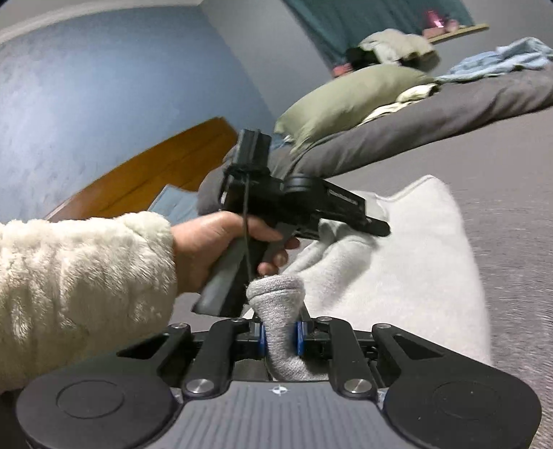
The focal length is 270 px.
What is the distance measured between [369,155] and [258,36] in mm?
2334

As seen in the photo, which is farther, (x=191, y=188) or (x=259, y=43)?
(x=259, y=43)

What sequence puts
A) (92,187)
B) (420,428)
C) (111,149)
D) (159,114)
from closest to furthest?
1. (420,428)
2. (92,187)
3. (111,149)
4. (159,114)

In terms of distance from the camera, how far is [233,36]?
7.847ft

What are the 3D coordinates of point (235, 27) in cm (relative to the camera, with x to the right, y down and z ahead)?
(-44.2, -216.9, 231.4)

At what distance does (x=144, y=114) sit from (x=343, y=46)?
1.975m

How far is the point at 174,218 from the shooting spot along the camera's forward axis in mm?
1346

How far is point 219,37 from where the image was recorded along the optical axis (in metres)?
2.446

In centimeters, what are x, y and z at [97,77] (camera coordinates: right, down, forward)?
(-138.2, -117.0, 149.5)

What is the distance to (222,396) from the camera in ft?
0.169

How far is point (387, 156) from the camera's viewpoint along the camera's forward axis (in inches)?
32.62

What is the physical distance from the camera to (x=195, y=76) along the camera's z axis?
212.7 centimetres

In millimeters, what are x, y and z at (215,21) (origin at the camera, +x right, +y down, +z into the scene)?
(-686, -2329, 2331)

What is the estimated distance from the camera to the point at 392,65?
1011 mm

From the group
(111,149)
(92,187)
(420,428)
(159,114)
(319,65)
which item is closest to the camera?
(420,428)

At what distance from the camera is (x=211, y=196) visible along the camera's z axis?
1.308 meters

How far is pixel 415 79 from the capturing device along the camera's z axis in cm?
93.6

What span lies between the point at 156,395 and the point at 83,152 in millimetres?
1943

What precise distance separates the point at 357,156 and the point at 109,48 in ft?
7.320

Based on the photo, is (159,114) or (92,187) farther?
(159,114)

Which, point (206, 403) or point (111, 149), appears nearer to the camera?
point (206, 403)

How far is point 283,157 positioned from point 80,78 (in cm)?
176.7

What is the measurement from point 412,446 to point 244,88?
2.917 metres
